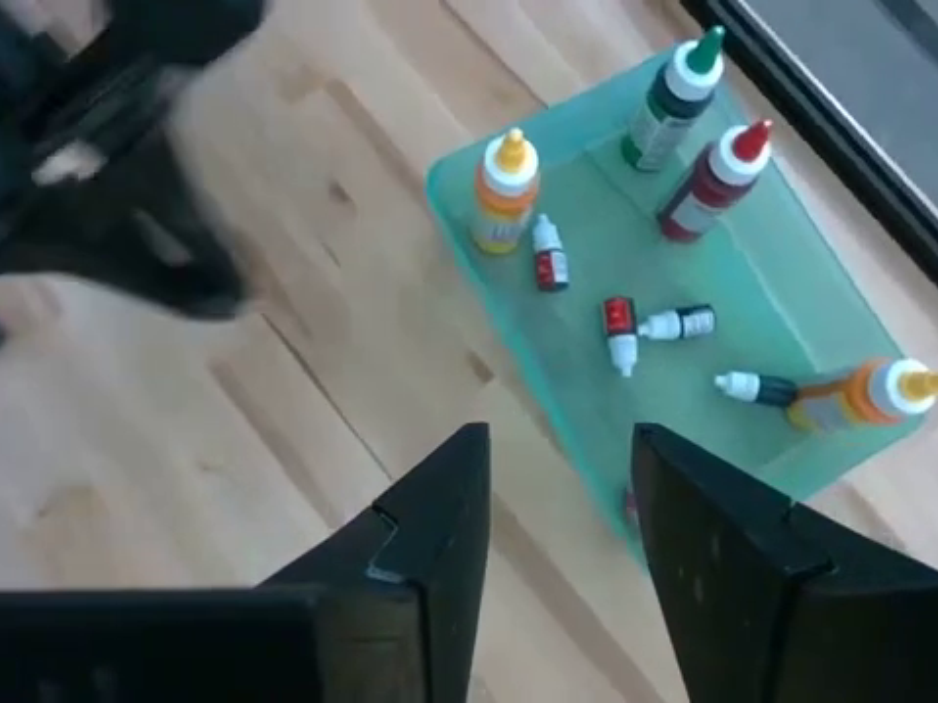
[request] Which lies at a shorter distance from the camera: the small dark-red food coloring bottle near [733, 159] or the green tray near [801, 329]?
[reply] It's the small dark-red food coloring bottle.
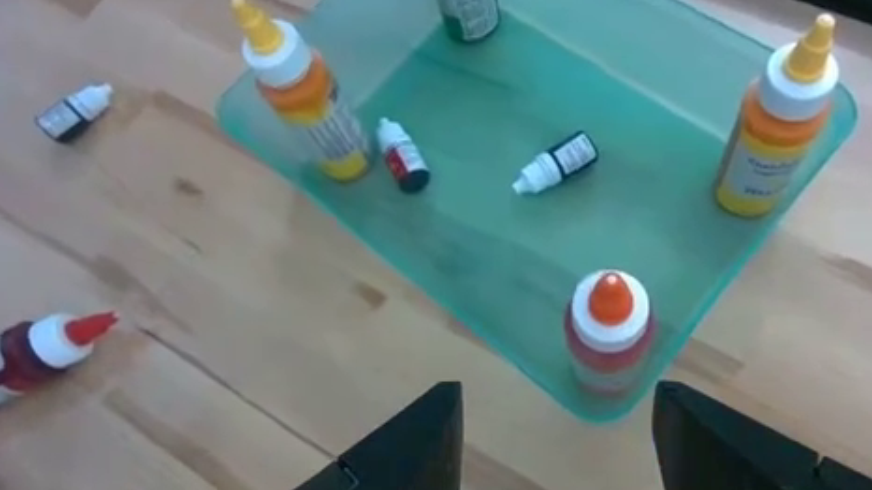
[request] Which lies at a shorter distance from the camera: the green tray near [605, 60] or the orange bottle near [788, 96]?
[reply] It's the orange bottle.
